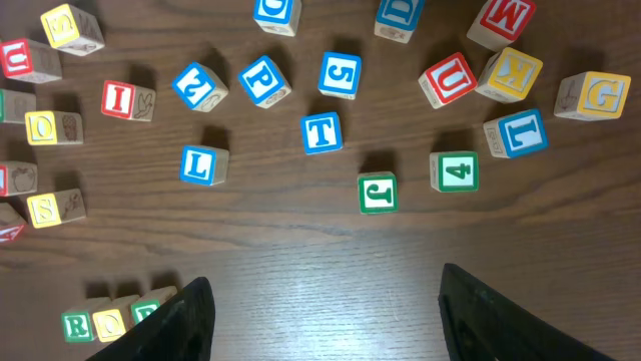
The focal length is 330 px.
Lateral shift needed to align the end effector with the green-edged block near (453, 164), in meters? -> right: 0.104
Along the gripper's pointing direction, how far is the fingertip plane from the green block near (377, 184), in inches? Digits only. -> 6.4
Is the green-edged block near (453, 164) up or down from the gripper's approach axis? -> down
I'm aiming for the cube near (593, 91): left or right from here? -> right
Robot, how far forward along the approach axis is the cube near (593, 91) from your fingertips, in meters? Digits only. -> 0.168
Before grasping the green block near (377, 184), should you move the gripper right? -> yep
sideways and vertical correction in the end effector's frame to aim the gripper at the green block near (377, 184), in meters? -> right: 0.047 / down: 0.040
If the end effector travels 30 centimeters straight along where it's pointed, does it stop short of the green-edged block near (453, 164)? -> nope
